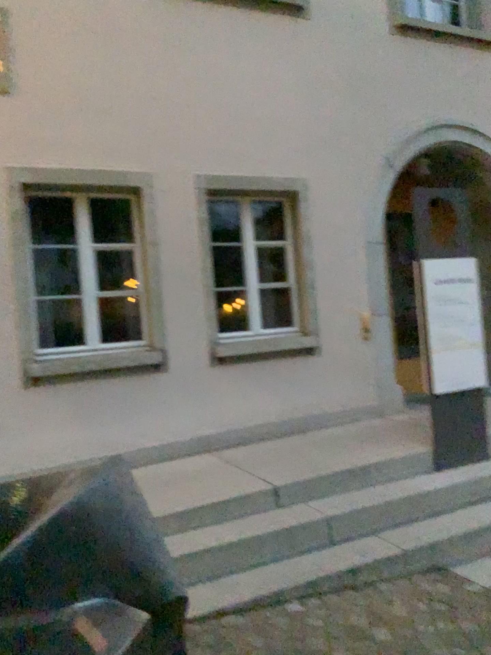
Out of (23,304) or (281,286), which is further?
(281,286)

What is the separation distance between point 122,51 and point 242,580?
3.95 metres

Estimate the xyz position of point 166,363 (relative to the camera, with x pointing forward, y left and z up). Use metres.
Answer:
(4.39, 0.63, -0.35)

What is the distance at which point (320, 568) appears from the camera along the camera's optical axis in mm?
2906

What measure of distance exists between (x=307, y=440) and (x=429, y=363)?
121cm

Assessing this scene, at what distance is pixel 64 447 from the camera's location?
403 centimetres

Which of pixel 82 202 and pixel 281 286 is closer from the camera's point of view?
pixel 82 202

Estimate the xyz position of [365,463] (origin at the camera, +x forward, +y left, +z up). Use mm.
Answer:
(3756, -836, -983)

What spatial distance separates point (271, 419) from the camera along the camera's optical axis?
4.73 meters

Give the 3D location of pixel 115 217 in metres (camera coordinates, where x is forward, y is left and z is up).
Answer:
(4.52, 1.07, 0.85)

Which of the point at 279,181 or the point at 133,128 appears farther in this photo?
the point at 279,181

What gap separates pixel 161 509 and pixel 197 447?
117 cm

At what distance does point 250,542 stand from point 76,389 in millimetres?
1826

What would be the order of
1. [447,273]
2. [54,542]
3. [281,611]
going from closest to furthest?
1. [54,542]
2. [281,611]
3. [447,273]

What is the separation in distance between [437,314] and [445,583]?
1752 mm

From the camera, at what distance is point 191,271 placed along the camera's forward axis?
4.50 meters

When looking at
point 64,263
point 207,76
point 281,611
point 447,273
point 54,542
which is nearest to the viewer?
point 54,542

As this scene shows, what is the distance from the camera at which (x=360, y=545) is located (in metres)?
3.10

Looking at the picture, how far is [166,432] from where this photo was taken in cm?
435

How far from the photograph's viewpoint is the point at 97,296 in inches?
173

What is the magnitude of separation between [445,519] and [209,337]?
2216 mm

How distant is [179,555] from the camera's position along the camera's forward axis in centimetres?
292

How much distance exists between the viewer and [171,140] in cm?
450
